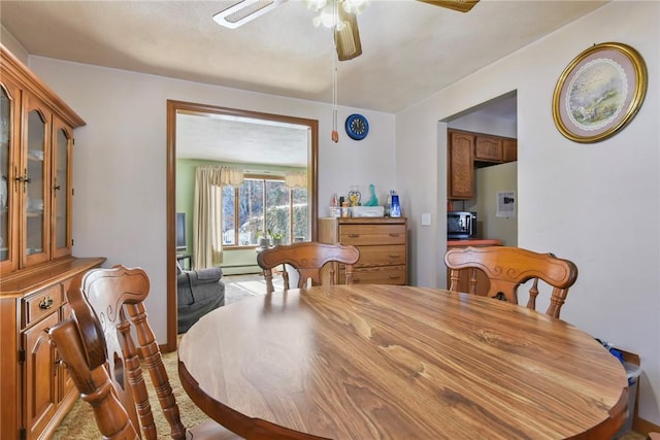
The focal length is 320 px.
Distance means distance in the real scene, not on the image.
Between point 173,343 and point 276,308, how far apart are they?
202 cm

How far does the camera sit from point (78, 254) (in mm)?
2438

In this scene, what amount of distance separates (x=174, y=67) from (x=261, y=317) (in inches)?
91.5

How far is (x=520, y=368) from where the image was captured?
0.69m

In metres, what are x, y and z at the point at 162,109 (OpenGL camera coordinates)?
(-1.42, 0.94, -2.68)

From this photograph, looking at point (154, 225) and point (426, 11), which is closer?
point (426, 11)

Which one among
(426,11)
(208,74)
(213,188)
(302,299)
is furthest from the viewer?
(213,188)

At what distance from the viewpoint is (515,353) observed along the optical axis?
76 centimetres

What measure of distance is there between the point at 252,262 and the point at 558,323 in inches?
256

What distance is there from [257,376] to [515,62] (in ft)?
8.76

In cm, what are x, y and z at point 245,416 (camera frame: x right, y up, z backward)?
(-14, -32, -52)

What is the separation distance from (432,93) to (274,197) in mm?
4854

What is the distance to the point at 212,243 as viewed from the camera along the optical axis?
6605mm

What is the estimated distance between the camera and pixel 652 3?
1.60 meters

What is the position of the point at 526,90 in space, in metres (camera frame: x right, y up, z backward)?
(1.39, 0.92, -2.23)

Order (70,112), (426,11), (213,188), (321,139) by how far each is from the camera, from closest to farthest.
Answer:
(426,11) → (70,112) → (321,139) → (213,188)

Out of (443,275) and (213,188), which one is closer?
(443,275)

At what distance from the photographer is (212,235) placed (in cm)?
659

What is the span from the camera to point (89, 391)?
0.43m

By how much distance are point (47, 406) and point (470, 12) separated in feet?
10.2

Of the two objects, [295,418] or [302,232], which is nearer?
[295,418]

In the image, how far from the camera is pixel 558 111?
6.63 feet

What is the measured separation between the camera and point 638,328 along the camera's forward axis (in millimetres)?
1669
